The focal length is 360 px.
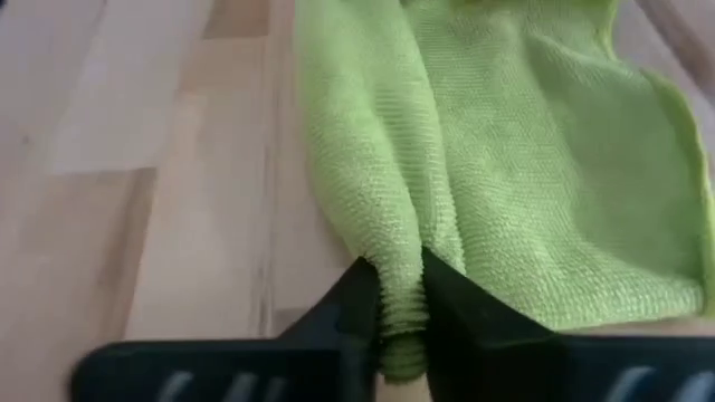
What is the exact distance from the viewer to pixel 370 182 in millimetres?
101

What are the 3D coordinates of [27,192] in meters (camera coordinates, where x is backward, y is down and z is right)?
(-0.110, -0.003, -0.103)

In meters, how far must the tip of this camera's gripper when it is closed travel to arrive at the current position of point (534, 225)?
0.05

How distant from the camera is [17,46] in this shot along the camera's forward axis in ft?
0.45

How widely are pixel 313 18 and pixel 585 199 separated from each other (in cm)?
11.8

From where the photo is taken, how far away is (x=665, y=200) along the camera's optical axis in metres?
0.12

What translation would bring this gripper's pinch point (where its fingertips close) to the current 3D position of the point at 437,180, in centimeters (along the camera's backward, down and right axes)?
(-0.3, -2.5, 1.3)

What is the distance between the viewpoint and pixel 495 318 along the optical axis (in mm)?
64

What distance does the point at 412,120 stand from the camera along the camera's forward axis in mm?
121

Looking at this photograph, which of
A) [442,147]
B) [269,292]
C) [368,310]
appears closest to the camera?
[368,310]

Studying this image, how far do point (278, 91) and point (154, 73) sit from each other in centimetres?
4.7

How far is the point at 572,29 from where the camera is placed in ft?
0.48

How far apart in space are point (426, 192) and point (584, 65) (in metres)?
0.09

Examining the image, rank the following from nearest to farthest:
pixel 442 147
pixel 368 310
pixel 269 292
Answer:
pixel 368 310, pixel 269 292, pixel 442 147

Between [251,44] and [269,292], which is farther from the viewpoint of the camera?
[251,44]

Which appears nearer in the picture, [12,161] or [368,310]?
[368,310]

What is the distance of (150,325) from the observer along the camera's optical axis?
9.2 centimetres

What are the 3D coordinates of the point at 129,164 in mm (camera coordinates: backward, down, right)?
(-112, -12, -73)

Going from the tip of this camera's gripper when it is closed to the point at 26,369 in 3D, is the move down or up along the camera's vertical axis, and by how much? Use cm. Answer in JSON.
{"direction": "down", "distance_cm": 2.3}

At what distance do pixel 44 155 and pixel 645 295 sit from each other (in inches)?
7.45

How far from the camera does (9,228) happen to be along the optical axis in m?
0.10

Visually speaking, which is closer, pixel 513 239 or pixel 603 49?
pixel 513 239

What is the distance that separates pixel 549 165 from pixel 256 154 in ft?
0.33

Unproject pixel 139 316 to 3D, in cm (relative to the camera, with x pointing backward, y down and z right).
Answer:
(-9.3, 3.0, -5.7)

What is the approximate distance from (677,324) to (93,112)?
0.646 feet

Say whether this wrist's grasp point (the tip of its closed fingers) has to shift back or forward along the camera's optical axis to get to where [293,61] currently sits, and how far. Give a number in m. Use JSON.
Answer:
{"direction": "forward", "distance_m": 0.026}

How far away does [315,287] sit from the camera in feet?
0.32
